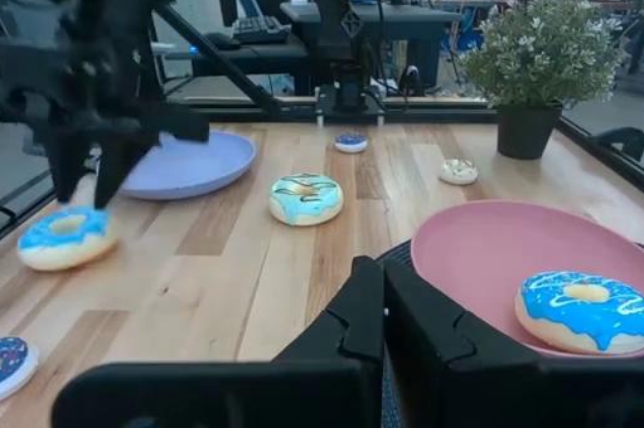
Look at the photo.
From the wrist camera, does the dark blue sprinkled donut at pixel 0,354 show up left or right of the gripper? Left.
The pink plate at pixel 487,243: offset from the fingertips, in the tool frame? Right 123 mm, down 113 mm, forward 247 mm.
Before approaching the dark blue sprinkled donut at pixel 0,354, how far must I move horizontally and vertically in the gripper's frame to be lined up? Left 228 mm, down 125 mm.
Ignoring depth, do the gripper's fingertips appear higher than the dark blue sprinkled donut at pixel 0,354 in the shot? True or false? True.
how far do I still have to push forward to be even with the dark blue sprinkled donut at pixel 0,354 111 mm.
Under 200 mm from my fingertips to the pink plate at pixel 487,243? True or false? False.
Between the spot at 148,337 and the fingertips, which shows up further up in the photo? The fingertips.
